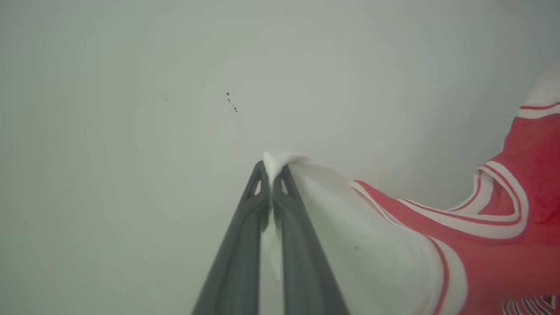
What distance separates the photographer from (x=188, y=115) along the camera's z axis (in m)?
0.407

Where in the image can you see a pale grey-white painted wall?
(131, 87)
